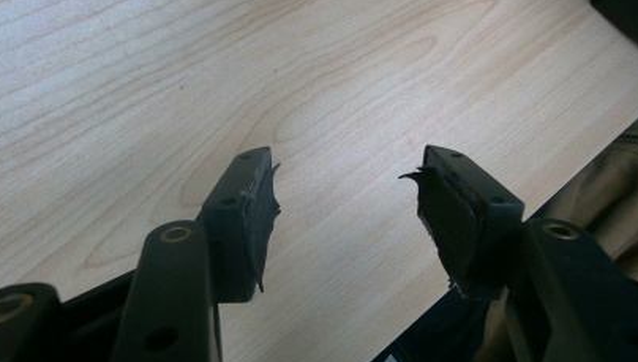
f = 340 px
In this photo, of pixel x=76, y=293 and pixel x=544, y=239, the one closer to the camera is pixel x=544, y=239.
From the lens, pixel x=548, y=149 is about 219 millimetres away.
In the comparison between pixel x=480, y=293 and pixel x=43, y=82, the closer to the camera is pixel x=480, y=293.
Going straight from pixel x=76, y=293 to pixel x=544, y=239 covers 173 millimetres.
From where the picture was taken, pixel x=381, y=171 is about 185 millimetres away.
